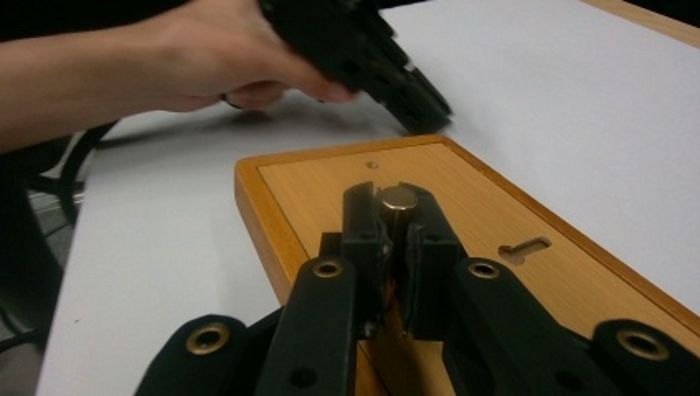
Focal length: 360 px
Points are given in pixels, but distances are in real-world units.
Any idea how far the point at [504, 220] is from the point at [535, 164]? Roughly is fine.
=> 0.08 metres
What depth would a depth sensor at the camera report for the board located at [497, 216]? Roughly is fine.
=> 0.17 metres
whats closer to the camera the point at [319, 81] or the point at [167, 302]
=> the point at [167, 302]
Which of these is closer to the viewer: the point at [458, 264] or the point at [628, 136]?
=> the point at [458, 264]
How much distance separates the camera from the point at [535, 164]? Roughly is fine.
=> 0.23 metres
